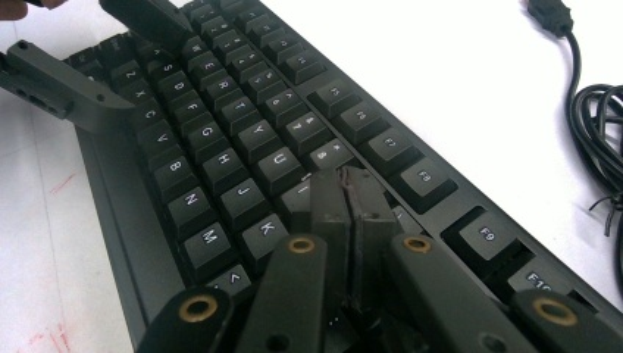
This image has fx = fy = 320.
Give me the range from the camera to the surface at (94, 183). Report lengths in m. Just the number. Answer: 0.141
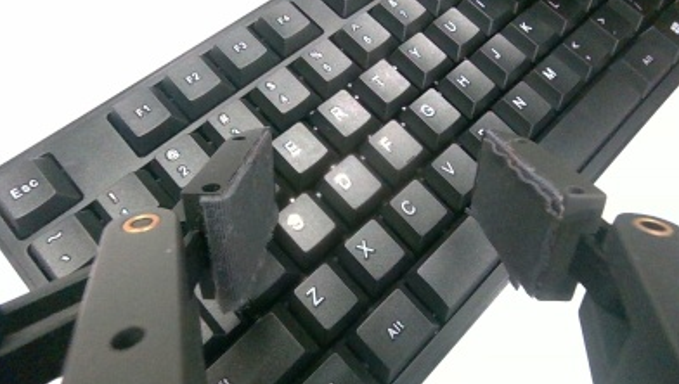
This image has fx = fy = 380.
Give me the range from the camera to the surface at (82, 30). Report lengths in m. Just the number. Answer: 0.151
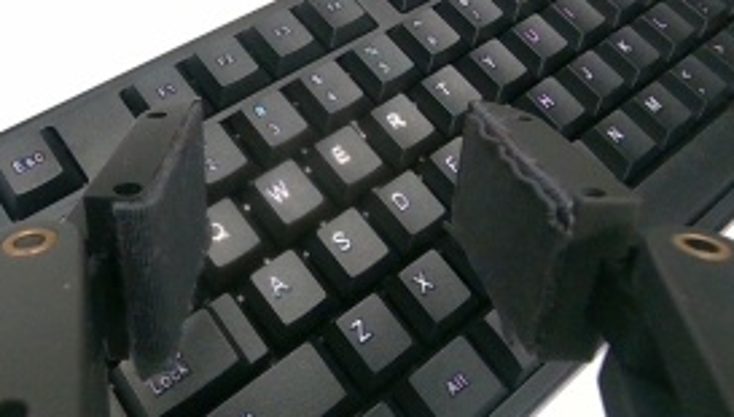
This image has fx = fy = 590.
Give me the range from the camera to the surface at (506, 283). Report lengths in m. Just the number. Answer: 0.096
